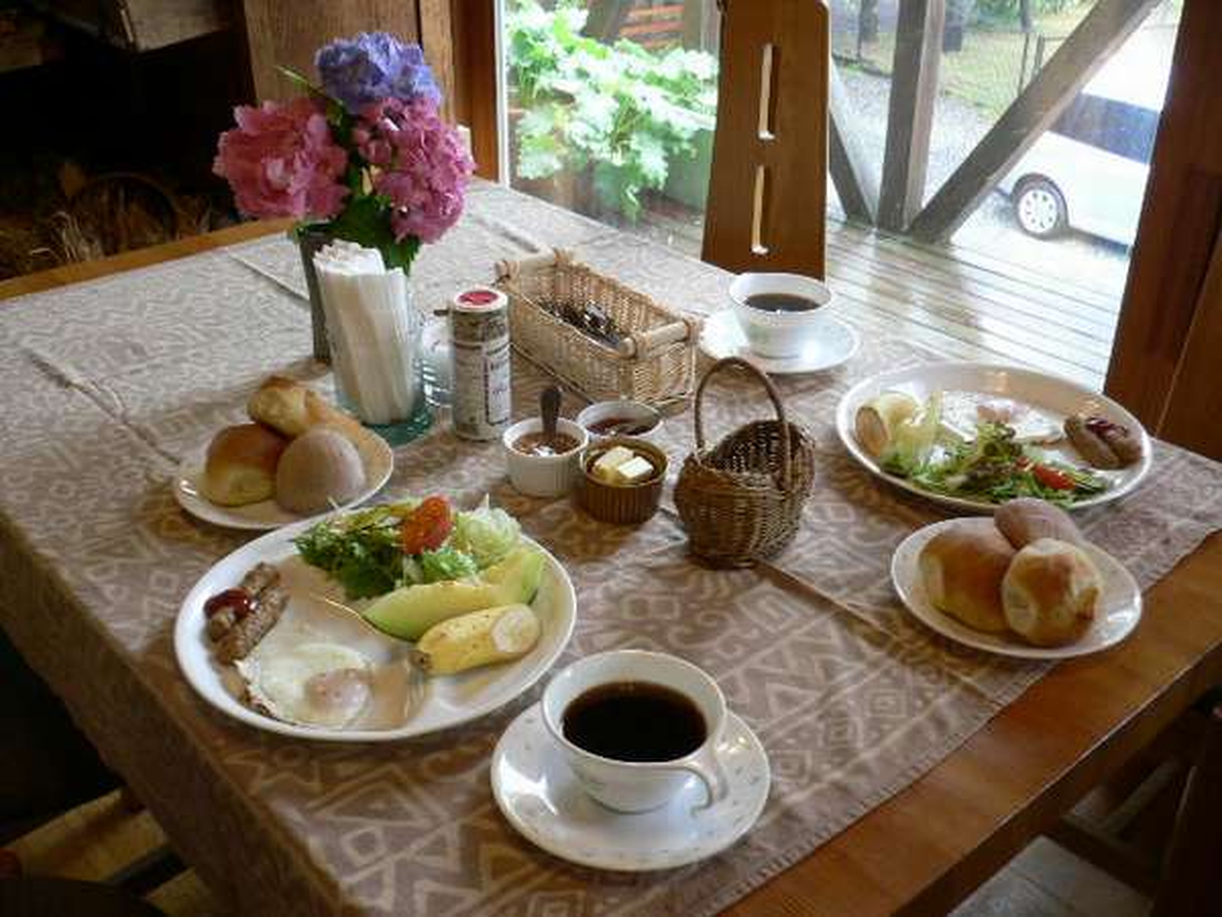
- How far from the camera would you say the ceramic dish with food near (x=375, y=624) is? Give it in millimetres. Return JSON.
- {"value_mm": 1227}
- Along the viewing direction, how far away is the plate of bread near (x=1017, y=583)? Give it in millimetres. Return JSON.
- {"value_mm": 1223}
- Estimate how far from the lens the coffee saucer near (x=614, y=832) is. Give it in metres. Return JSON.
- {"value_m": 1.083}
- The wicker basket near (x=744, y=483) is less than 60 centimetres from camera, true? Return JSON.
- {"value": false}
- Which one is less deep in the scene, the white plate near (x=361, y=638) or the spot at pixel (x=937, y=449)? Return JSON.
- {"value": "white plate near (x=361, y=638)"}
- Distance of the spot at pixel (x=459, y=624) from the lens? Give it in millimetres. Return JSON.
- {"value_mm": 1207}
